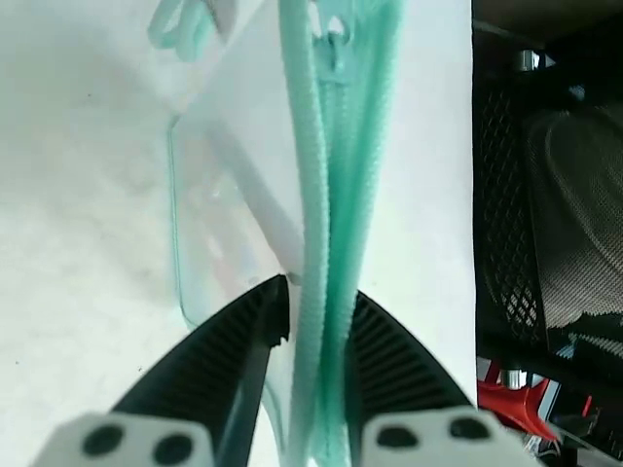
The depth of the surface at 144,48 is 26.6cm.
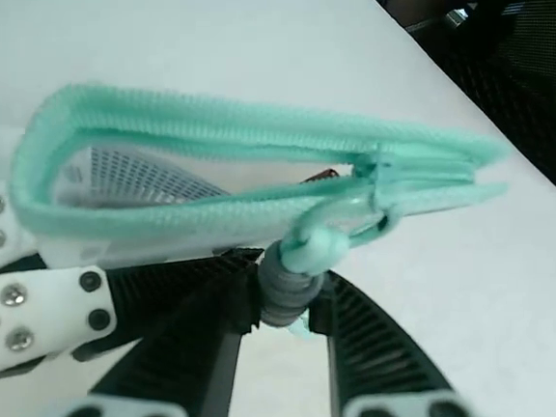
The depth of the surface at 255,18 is 44.1cm.
